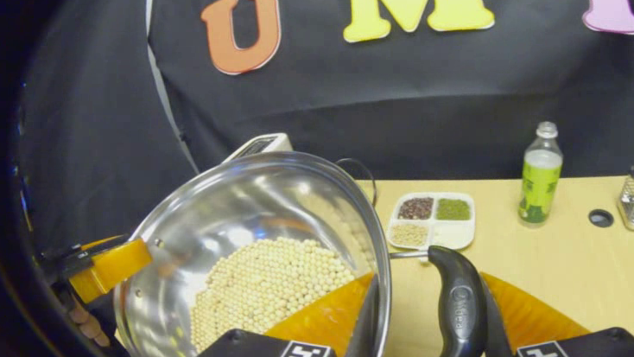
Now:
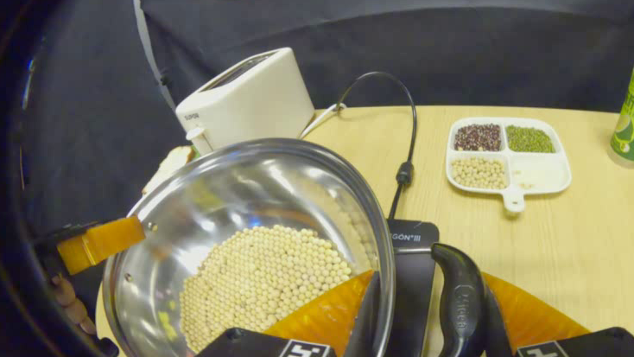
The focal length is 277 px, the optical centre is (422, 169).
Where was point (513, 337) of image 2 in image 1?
on the gripper
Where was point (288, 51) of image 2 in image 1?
[284, 137]
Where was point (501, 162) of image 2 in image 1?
[426, 227]
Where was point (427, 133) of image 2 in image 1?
[380, 205]
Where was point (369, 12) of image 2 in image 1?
[344, 102]
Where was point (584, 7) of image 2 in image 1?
[517, 86]
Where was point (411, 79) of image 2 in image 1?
[375, 160]
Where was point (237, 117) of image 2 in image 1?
hidden
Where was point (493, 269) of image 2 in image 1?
[405, 297]
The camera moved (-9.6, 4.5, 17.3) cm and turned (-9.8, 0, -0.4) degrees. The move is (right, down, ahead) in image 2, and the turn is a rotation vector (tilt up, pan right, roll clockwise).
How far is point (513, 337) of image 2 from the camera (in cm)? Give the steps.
Same point in image 1: it moves with the camera, so can't triangulate
Depth ~ 7.6 cm
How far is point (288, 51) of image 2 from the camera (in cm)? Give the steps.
Same point in image 1: (284, 137)
Lens distortion: too large to triangulate
Depth ~ 39.0 cm
